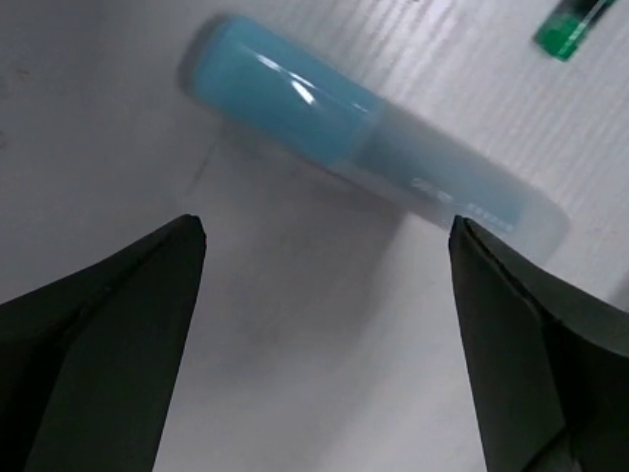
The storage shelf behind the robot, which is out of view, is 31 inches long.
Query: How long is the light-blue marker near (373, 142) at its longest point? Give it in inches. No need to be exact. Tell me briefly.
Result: 5 in, roughly.
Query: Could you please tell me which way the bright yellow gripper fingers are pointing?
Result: The gripper fingers are actually black, and they point upward in the picture.
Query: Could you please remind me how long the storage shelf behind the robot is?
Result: It is 31 inches long.
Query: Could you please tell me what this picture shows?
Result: It shows a blue and pale grey cylindrical object, which looks like a marker or tube, lying on a light grey surface in front of two black gripper fingers.
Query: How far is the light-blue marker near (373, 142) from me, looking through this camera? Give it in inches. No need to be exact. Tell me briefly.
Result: 6 in or so.
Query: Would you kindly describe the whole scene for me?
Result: A close-up view looks down on a light grey surface, where a cylinder with a blue end and a pale, translucent-looking end lies diagonally. Part of a small green and dark object is visible at the top right. Two black gripper fingers reach in from the lower left and lower right.
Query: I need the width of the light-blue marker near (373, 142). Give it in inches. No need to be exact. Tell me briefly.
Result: Approximately 1 in.
